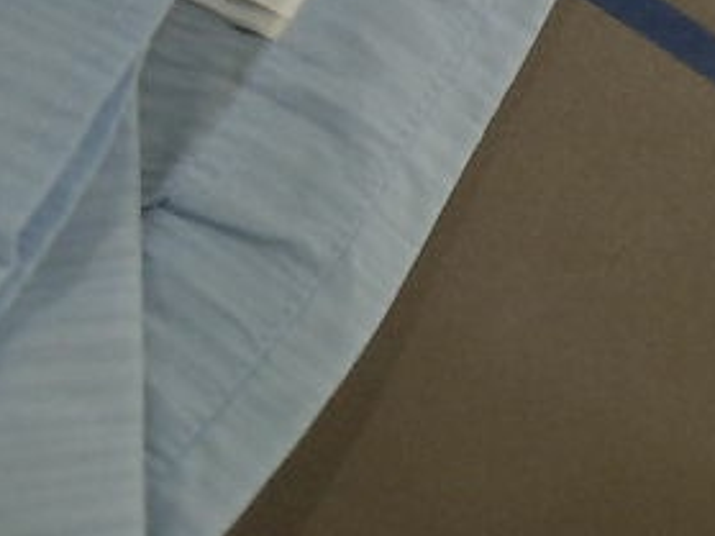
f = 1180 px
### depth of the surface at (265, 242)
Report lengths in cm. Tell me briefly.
Approximately 21.2 centimetres.

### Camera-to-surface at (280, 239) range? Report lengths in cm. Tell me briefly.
Roughly 21.3 centimetres.

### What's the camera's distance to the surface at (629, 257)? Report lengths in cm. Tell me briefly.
Roughly 22.6 centimetres from the viewpoint.

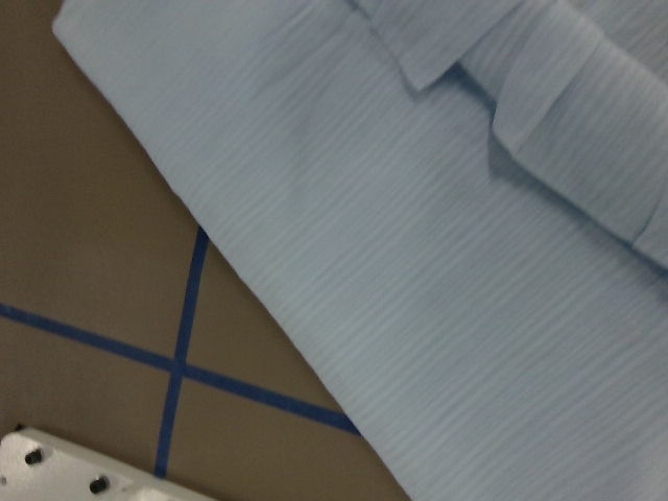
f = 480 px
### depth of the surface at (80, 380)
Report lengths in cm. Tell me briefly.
Approximately 35.7 centimetres.

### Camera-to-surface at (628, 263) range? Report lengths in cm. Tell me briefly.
Roughly 26.2 centimetres.

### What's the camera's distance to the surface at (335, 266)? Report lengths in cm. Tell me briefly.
Roughly 30.9 centimetres from the viewpoint.

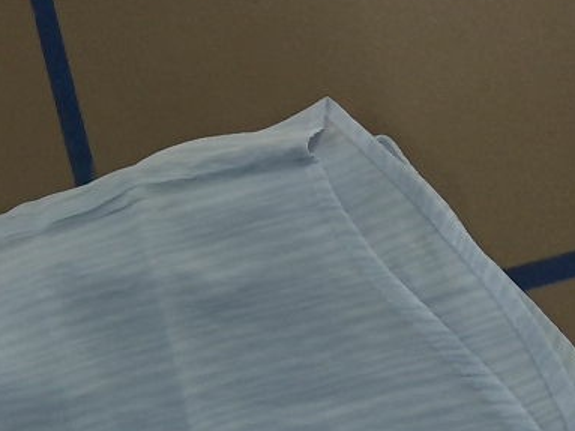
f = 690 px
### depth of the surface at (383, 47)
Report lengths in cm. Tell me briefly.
Approximately 27.7 centimetres.

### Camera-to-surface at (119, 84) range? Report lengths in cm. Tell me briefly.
Roughly 28.9 centimetres.

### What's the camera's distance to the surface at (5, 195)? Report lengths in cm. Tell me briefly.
Roughly 29.0 centimetres from the viewpoint.

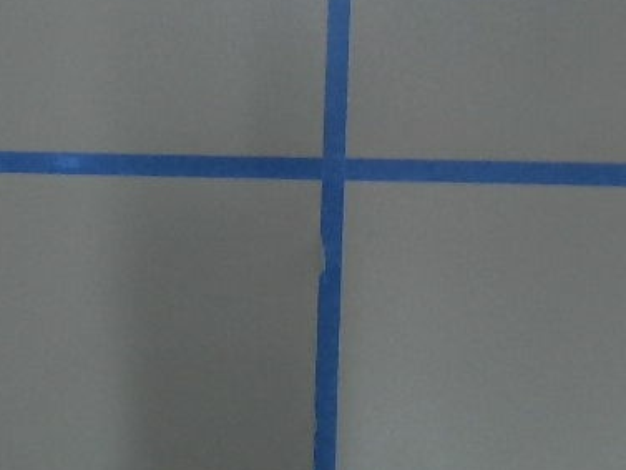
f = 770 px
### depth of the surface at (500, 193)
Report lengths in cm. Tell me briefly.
Approximately 32.8 centimetres.

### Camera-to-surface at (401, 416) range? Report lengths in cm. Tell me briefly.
Roughly 33.8 centimetres.

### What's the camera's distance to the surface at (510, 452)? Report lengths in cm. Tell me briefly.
Roughly 33.3 centimetres from the viewpoint.

